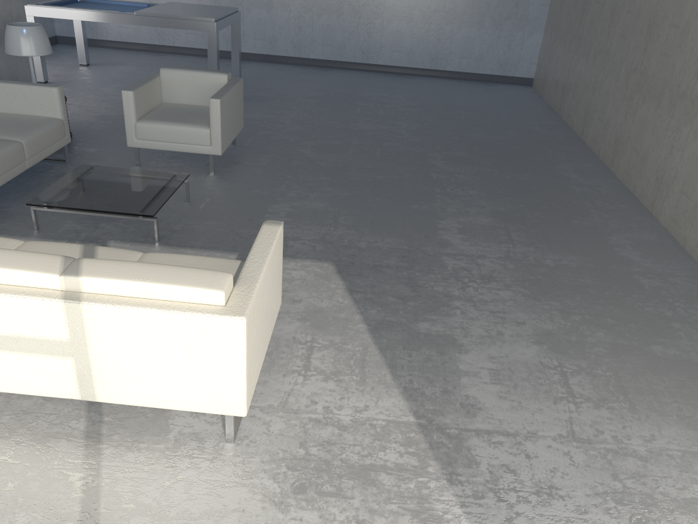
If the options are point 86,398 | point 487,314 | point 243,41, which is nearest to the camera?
point 86,398

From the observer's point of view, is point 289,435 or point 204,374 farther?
point 289,435

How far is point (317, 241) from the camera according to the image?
12.7 feet

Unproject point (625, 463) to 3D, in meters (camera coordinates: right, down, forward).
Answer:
(1.09, 0.79, 2.38)

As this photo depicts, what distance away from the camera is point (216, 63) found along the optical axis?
6.64 meters

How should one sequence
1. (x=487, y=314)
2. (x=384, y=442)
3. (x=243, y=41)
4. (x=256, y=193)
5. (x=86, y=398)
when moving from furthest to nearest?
(x=243, y=41), (x=256, y=193), (x=487, y=314), (x=384, y=442), (x=86, y=398)

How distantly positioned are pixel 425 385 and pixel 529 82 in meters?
7.27

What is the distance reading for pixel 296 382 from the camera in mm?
2655

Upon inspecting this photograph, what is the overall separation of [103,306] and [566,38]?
7037 millimetres

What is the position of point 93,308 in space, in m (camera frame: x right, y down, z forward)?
(-0.86, 0.16, 2.04)

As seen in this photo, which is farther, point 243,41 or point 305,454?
point 243,41

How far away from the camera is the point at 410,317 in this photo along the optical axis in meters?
3.18

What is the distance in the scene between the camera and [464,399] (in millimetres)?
2638

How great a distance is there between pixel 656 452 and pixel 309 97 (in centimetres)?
579

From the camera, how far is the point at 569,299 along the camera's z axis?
347 cm

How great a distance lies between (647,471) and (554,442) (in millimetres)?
351

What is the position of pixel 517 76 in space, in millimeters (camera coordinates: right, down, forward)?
(2455, -2703, 8795)

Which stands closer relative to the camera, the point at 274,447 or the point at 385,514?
the point at 385,514

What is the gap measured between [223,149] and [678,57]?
3.54 meters

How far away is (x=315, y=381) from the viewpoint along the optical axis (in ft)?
8.77

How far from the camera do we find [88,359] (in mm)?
2142

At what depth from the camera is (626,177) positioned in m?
5.29

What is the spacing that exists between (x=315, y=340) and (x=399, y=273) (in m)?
0.86
